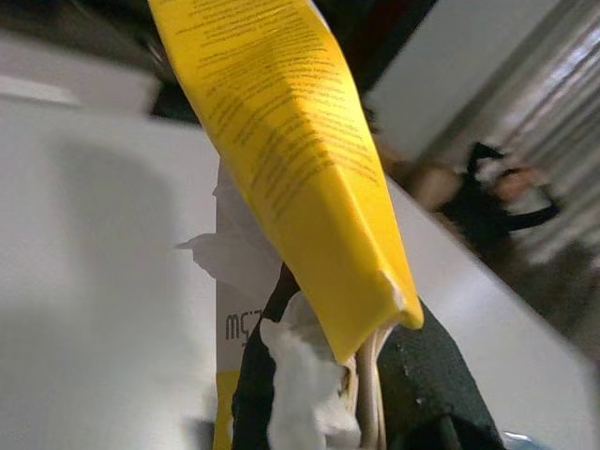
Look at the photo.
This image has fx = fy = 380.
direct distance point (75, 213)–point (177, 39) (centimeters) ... 26.4
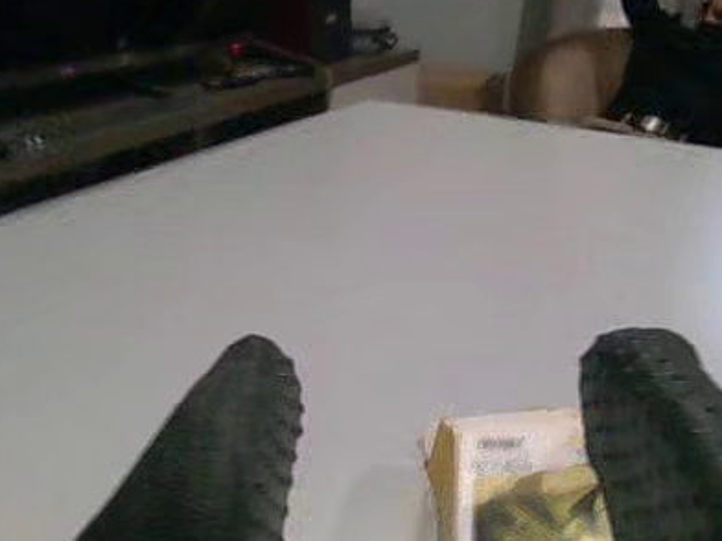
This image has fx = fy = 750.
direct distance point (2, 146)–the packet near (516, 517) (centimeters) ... 94.8
